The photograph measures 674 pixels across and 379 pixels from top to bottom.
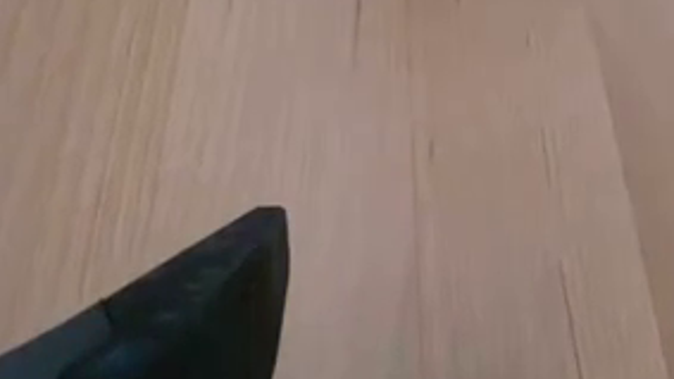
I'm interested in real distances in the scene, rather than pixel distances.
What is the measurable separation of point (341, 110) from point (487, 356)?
0.055 meters

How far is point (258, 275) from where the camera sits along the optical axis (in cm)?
9.4

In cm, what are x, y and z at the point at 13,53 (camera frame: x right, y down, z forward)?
(-6.0, -2.6, 14.8)

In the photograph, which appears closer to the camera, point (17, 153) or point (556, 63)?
point (17, 153)

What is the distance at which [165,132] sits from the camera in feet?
0.481

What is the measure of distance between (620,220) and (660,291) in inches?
0.64

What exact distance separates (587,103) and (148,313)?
12.4cm

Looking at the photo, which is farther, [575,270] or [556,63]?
[556,63]

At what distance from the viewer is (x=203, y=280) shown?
0.085 metres

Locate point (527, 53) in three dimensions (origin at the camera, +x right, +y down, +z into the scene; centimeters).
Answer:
(4.4, -3.2, 17.5)

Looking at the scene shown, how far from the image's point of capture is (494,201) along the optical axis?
0.502ft

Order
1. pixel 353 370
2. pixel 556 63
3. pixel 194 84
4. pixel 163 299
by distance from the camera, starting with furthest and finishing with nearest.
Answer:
pixel 556 63
pixel 194 84
pixel 353 370
pixel 163 299

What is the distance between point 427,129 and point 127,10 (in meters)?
0.066

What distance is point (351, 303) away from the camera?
13.7cm

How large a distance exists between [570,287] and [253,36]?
81 millimetres

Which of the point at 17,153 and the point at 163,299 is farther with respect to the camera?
the point at 17,153

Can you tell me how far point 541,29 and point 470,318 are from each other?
7.8cm

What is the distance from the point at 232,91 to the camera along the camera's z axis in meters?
0.154

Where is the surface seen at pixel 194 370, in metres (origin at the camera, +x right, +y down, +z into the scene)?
(-0.013, 0.017, 0.078)

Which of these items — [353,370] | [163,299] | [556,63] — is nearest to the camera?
[163,299]

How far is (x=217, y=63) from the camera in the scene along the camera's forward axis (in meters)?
0.157

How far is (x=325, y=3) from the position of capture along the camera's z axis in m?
0.170

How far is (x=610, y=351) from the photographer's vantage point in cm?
14.1
